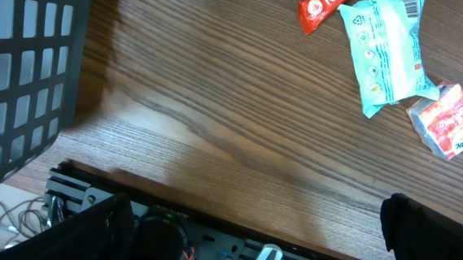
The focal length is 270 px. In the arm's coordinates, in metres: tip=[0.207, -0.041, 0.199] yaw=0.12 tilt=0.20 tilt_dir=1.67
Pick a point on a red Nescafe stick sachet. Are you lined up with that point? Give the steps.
Red Nescafe stick sachet: at (321, 4)
Going straight down, the gripper lands at: (259, 96)
Error right in the image ≈ 0.061 m
Error up in the image ≈ 0.097 m
Image right, in the arm's axes = (cos(yaw), sin(yaw)) = (cos(0.12), sin(0.12)) = (0.993, 0.120)
Image up, in the arm's axes = (-sin(yaw), cos(yaw)) = (-0.120, 0.993)
Move = error right * image right + error up * image up = 0.061 * (0.993, 0.120) + 0.097 * (-0.120, 0.993) = (0.049, 0.104) m
Target = tip + move = (0.207, -0.041) + (0.049, 0.104) = (0.256, 0.063) m
Length of the move = sqrt(0.049^2 + 0.104^2) = 0.115 m
Lined up (within 0.02 m)? 0.115 >= 0.02, so no
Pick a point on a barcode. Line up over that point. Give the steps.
Barcode: at (409, 1)
Going straight down, the gripper lands at: (259, 96)
Error right in the image ≈ 0.139 m
Error up in the image ≈ 0.099 m
Image right, in the arm's axes = (cos(yaw), sin(yaw)) = (cos(0.12), sin(0.12)) = (0.993, 0.120)
Image up, in the arm's axes = (-sin(yaw), cos(yaw)) = (-0.120, 0.993)
Move = error right * image right + error up * image up = 0.139 * (0.993, 0.120) + 0.099 * (-0.120, 0.993) = (0.126, 0.115) m
Target = tip + move = (0.207, -0.041) + (0.126, 0.115) = (0.333, 0.074) m
Length of the move = sqrt(0.126^2 + 0.115^2) = 0.171 m
Lined up before the move (within 0.02 m)? 0.171 >= 0.02, so no
